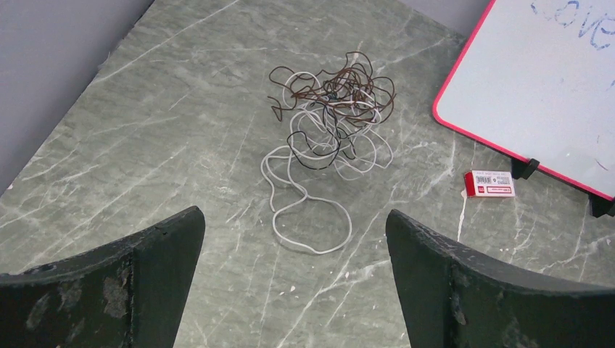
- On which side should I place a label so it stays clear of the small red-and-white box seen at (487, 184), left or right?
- Left
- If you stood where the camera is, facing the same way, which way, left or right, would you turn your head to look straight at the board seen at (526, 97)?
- Right
